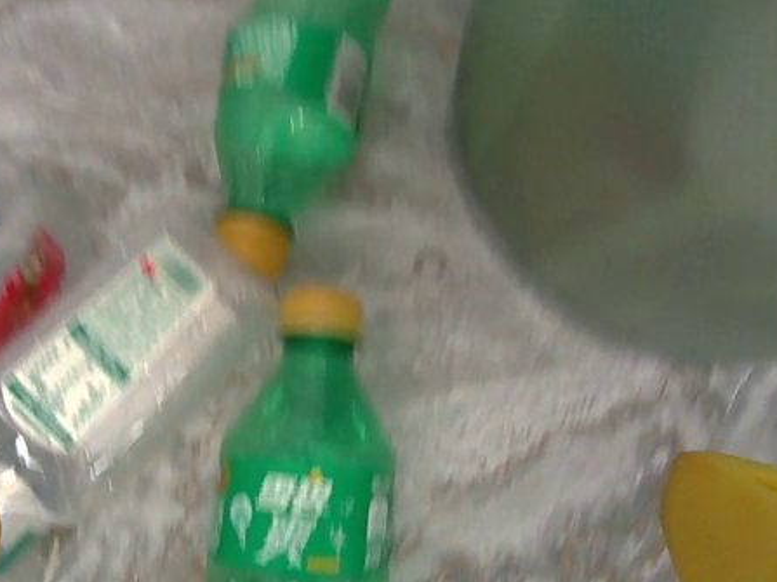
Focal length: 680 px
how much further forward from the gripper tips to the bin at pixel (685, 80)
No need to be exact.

About 0.07 m.

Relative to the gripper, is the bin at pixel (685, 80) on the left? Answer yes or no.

No.

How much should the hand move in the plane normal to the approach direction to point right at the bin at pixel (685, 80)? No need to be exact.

0.08 m right / 0.04 m up.

